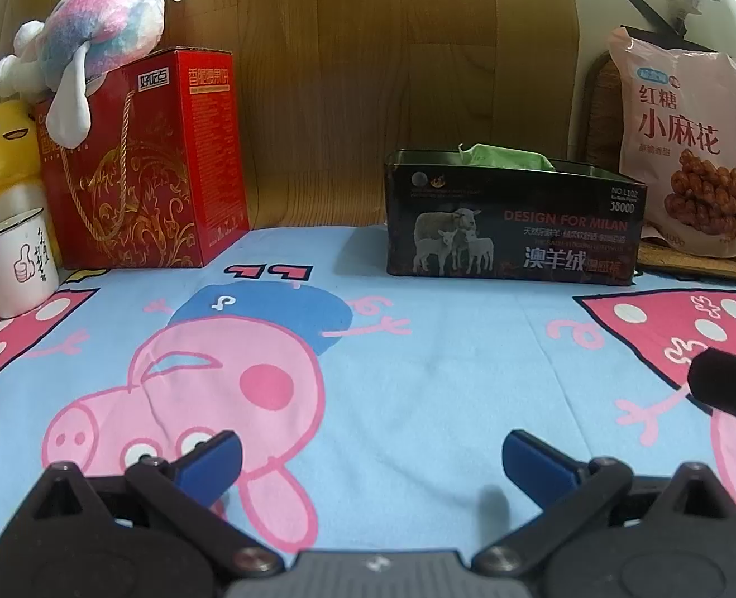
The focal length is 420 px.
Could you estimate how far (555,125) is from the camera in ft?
1.278

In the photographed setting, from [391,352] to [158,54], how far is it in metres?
0.295

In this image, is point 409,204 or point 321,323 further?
point 409,204

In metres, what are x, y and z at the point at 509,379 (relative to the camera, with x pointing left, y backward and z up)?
(-0.070, -0.193, -0.039)

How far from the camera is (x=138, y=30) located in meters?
0.279

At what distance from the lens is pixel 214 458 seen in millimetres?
112

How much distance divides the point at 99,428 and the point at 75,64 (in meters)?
0.294

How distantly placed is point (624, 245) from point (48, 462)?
1.274 feet

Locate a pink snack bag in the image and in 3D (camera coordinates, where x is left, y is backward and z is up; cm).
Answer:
(694, 144), at (-32.1, -29.6, 16.4)

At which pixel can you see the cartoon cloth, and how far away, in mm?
(424, 357), 212 mm

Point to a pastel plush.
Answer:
(94,27)

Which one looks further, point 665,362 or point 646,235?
point 646,235

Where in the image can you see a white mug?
(13, 264)

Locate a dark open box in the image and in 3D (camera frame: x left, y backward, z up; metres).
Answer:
[513, 223], at (-0.101, -0.274, 0.054)

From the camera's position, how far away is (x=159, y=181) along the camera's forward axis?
313mm

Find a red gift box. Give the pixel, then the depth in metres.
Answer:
[144, 161], 0.304 metres

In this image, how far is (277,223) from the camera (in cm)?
44.4

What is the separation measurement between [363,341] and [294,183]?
0.277 metres

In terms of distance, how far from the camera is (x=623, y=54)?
0.310 m

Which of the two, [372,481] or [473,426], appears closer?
[372,481]

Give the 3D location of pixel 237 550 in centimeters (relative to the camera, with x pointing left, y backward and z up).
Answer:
(2.2, -5.8, -4.2)

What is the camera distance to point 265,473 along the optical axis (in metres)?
0.150

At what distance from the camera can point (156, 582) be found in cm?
4.5
